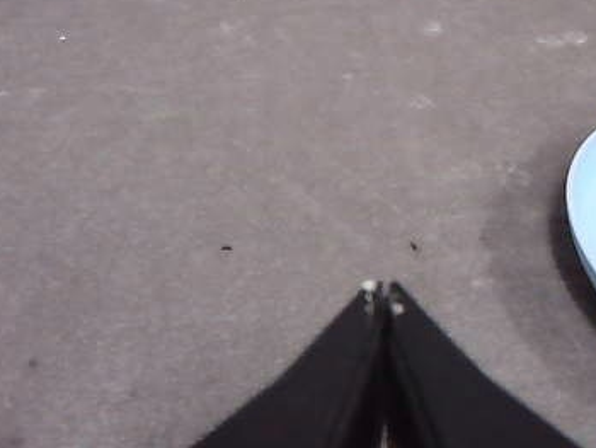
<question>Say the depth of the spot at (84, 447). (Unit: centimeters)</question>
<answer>~24.1 centimeters.</answer>
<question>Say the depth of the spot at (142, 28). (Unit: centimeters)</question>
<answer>~44.4 centimeters.</answer>
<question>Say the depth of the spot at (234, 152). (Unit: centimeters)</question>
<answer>~35.3 centimeters.</answer>
